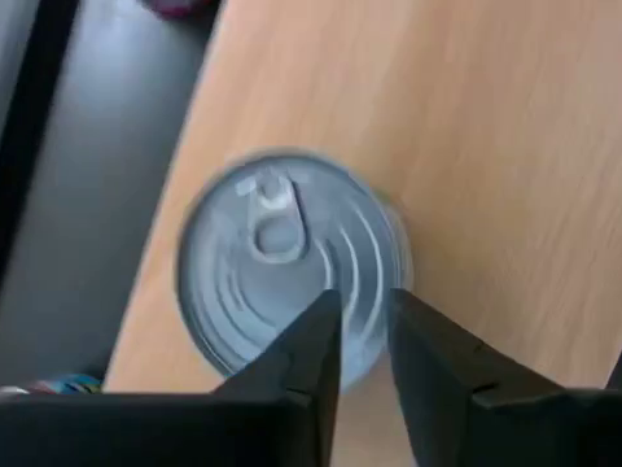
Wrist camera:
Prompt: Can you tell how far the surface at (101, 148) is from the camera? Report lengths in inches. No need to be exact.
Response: 11

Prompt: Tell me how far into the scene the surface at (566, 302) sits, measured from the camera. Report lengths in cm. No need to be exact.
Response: 14

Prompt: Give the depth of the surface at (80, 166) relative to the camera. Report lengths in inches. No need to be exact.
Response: 11

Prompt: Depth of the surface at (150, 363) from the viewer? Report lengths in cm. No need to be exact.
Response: 21

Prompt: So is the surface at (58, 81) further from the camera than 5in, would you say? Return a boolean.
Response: true

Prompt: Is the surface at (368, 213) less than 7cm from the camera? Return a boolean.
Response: false

